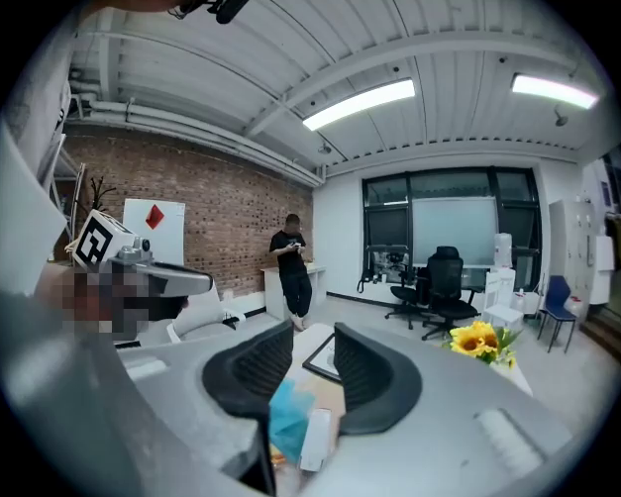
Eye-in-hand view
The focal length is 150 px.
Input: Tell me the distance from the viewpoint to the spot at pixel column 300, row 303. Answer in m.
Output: ~1.96m
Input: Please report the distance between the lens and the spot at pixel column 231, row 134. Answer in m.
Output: ~1.48m
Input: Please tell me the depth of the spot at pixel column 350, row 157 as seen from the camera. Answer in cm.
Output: ~270cm
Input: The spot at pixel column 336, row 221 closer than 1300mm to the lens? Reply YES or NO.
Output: NO
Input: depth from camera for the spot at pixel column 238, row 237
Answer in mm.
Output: ~2133mm
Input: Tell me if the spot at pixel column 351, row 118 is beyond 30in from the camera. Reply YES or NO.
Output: YES
